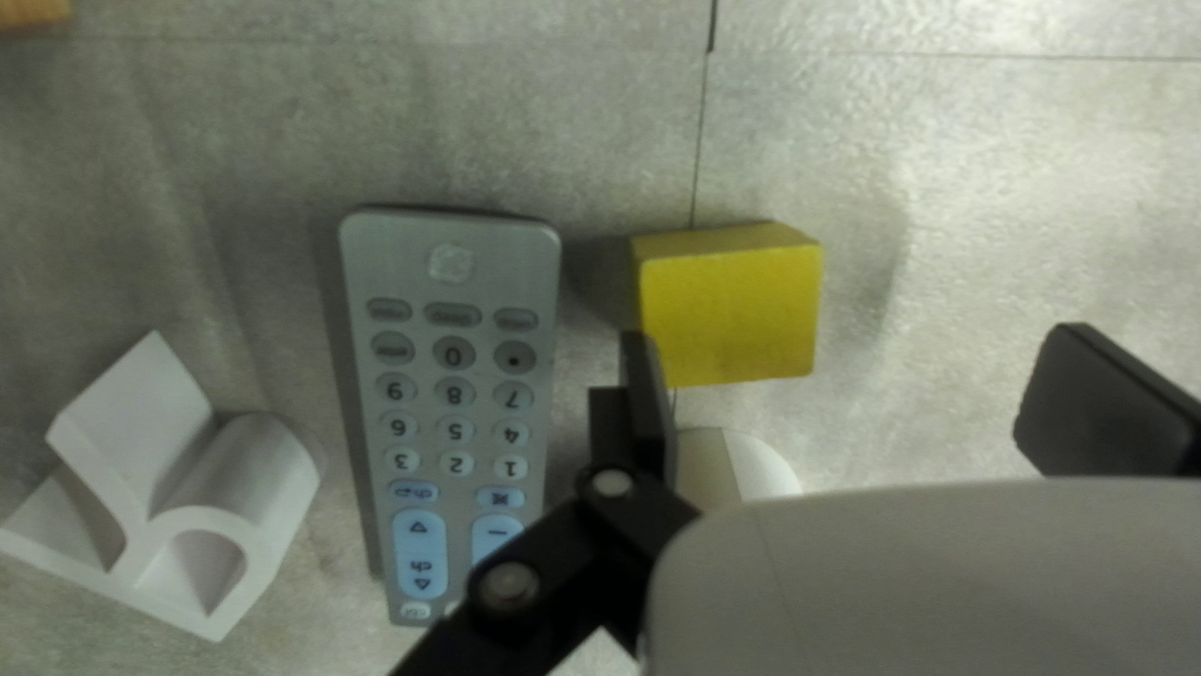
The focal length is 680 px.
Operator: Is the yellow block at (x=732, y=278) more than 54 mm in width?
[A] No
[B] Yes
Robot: [A] No
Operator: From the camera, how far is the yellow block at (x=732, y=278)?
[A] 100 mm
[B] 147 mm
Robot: [B] 147 mm
